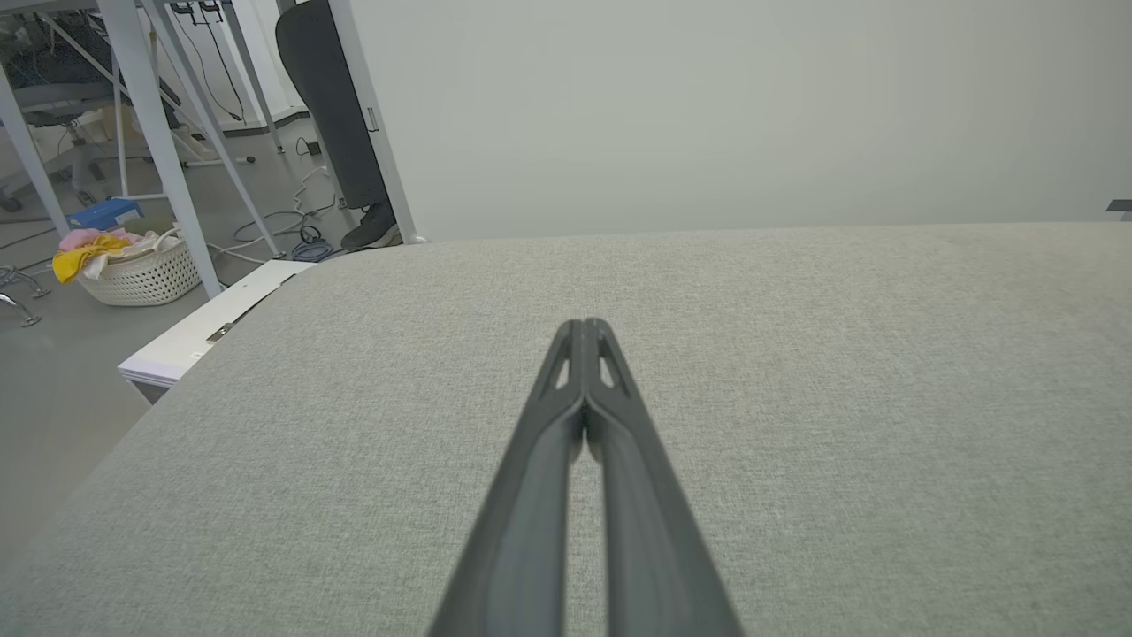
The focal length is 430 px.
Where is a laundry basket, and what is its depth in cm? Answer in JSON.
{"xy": [151, 277], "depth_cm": 108.6}
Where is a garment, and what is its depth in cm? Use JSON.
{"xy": [111, 244], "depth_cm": 110.8}
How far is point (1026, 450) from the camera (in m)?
0.218
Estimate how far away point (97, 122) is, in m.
2.101
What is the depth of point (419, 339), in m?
0.336
